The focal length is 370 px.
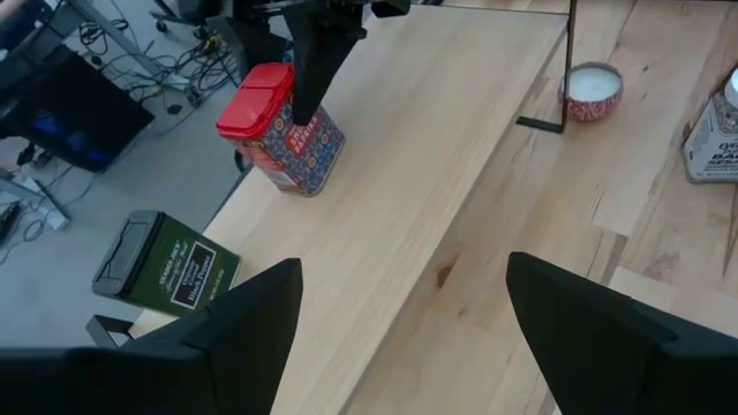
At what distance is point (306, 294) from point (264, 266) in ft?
0.154

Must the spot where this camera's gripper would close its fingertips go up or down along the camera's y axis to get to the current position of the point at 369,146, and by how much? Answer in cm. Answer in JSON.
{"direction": "up", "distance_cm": 7.2}

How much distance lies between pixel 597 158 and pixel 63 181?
2.810m

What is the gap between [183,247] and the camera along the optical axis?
0.818 ft

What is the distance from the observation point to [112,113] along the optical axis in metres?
2.057

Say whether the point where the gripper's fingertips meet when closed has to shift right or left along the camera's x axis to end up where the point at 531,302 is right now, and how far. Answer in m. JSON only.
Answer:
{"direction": "right", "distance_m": 0.030}

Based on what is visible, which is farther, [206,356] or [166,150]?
[166,150]

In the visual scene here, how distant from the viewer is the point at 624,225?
1.141 ft

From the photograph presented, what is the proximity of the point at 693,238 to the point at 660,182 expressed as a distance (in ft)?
0.196

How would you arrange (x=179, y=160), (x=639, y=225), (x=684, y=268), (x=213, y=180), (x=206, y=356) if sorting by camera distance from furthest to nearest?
(x=179, y=160) > (x=213, y=180) > (x=639, y=225) > (x=684, y=268) > (x=206, y=356)

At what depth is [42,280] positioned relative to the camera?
1866 mm

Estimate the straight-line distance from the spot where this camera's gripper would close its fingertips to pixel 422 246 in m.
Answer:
0.142

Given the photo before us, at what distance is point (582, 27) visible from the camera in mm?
476

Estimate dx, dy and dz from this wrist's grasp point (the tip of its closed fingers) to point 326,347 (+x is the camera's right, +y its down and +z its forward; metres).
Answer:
(-0.039, 0.068, 0.129)

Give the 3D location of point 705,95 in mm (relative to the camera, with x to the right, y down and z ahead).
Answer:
(341, -119, 378)

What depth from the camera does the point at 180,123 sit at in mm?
2074

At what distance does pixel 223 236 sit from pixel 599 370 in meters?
0.301

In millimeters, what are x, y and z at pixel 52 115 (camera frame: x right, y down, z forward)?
(-1612, -480, 1862)

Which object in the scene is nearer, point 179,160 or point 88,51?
point 179,160

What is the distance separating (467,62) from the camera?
313mm

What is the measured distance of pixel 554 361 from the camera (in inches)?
3.33

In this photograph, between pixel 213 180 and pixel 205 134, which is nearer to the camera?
pixel 213 180

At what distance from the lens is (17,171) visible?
2.523m

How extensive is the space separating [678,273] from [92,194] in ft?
8.302

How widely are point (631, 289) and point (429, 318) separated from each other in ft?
0.588

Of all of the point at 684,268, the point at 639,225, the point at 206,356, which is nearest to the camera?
the point at 206,356

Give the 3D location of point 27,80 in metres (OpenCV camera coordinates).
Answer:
(-1.653, -0.627, 1.773)
